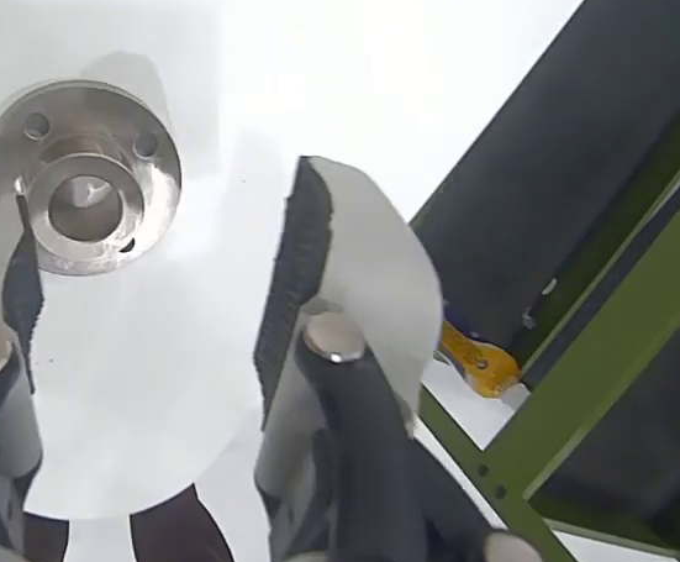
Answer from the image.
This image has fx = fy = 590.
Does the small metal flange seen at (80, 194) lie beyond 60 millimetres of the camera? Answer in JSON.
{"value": true}
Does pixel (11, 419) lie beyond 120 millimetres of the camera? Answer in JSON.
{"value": false}
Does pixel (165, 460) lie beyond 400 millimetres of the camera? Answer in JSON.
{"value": false}
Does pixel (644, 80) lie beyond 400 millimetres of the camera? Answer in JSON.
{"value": true}
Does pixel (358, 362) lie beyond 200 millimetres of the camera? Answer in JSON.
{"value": false}
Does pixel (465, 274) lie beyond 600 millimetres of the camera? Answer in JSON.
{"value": true}
